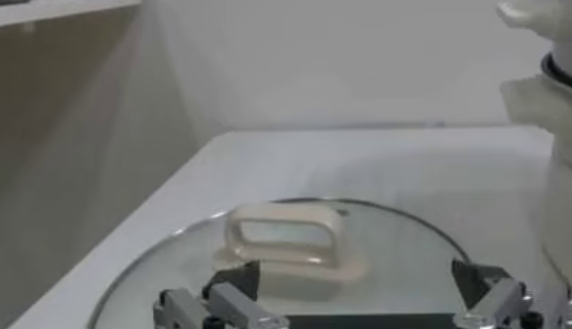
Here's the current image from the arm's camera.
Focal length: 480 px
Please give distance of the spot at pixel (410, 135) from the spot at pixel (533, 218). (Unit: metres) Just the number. 0.251
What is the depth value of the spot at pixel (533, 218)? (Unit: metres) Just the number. 0.417
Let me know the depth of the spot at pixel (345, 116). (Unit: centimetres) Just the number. 69.8
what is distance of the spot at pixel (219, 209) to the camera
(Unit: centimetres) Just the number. 50.3
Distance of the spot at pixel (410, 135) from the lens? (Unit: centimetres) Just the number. 64.5
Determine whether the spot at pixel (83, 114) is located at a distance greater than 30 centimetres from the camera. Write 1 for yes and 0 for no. 1
